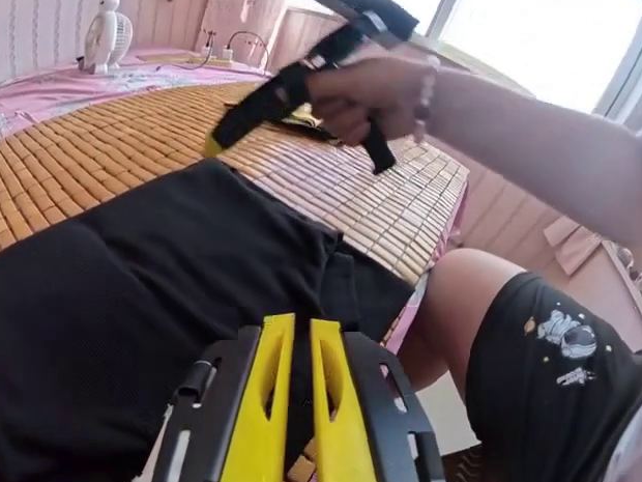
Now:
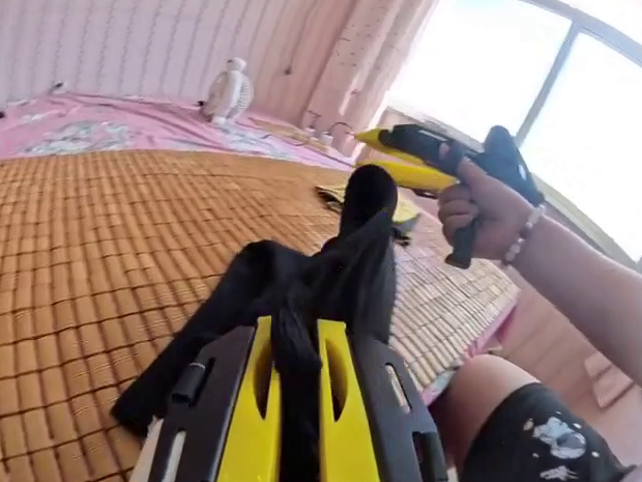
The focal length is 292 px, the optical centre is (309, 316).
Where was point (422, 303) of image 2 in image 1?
[377, 205]
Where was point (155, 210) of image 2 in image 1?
[42, 194]
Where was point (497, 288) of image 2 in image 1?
[448, 173]
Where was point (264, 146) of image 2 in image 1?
[158, 79]
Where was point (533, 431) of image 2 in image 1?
[537, 331]
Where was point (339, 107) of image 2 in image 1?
[239, 17]
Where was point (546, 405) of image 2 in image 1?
[543, 298]
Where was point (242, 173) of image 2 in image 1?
[136, 114]
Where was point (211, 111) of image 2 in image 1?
[91, 62]
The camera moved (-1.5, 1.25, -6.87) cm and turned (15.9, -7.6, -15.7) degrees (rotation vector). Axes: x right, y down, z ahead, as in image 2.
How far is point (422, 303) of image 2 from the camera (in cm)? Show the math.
Match in image 1: (377, 205)
Lens distortion: too large to triangulate
Estimated depth ~ 51.5 cm
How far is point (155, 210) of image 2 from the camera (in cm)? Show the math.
Match in image 1: (42, 194)
Lens distortion: too large to triangulate
Estimated depth ~ 41.2 cm
